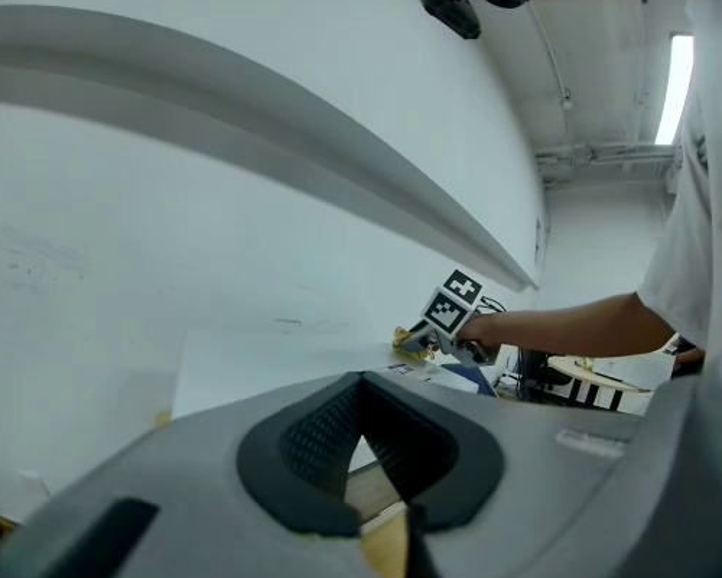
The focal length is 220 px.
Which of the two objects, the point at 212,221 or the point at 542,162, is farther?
the point at 542,162

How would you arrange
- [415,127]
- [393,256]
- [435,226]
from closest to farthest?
[415,127], [393,256], [435,226]

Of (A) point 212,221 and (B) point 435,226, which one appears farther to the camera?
(B) point 435,226

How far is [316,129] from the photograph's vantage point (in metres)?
0.471

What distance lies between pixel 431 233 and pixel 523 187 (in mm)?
1441

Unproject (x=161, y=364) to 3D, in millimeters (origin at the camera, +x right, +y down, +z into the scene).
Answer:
(-445, 181, 373)

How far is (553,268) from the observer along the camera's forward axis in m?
2.614

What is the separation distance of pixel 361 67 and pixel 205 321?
2.412 ft

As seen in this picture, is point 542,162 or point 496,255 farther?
point 542,162

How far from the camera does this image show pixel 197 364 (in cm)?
23.7

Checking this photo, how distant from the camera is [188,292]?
402 mm

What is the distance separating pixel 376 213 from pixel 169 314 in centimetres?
65.7

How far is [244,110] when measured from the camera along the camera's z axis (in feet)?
1.288

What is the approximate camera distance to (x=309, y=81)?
12.90 inches

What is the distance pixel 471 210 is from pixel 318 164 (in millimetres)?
663

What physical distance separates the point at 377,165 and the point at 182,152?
53.1 cm

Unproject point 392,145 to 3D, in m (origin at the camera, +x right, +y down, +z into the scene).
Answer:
(0.085, -0.378, 0.502)

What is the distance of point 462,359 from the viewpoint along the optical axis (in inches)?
14.19

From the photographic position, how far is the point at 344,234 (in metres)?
0.644

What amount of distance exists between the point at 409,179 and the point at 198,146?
2.024 feet

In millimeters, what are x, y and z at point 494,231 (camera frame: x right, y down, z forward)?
(733, -301, 1066)

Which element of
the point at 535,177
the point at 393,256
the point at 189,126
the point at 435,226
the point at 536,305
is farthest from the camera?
the point at 536,305

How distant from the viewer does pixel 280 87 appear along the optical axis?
32.6 centimetres
